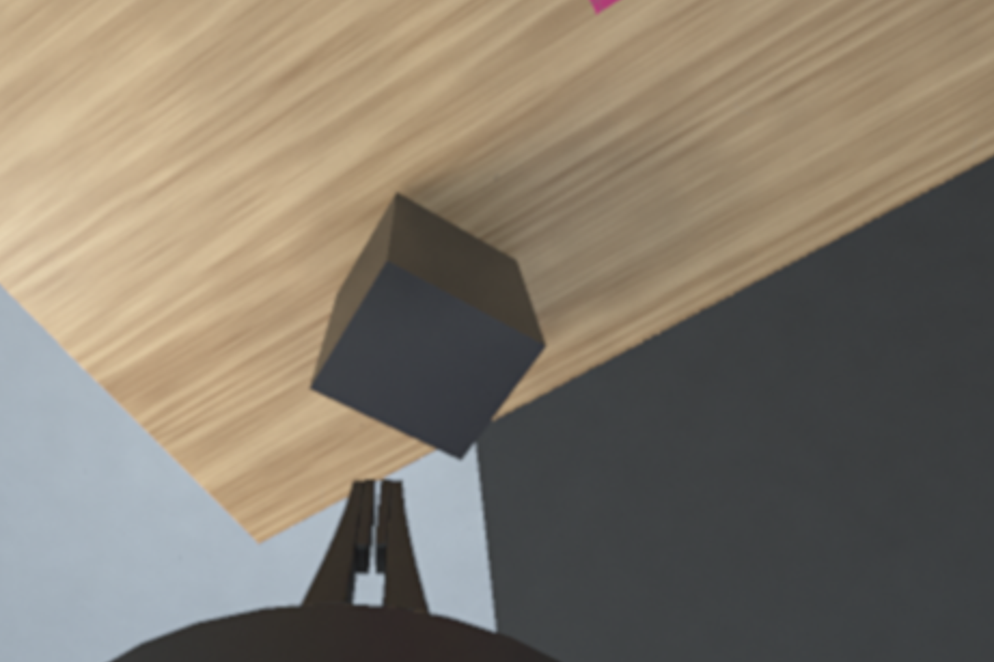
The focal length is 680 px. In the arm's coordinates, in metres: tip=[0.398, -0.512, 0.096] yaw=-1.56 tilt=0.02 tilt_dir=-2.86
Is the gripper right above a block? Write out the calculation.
Block: pixel (428, 331)
Where the gripper would land: (393, 333)
Error right in the picture ≈ 0.010 m
Error up in the picture ≈ 0.000 m
Picture right, in the arm's axes = (cos(yaw), sin(yaw)) = (cos(-1.56), sin(-1.56)) = (0.011, -1.000)
Picture up, in the arm's axes = (-sin(yaw), cos(yaw)) = (1.000, 0.011)
Move = error right × picture right + error up × picture up = 0.010 × (0.011, -1.000) + 0.000 × (1.000, 0.011) = (0.000, -0.010) m
Goal = tip + move = (0.398, -0.512) + (0.000, -0.010) = (0.398, -0.522) m
Length of the move = √(0.000² + (-0.010)²) = 0.010 m
Lined up (within 0.02 m)? 0.010 < 0.02, so yes
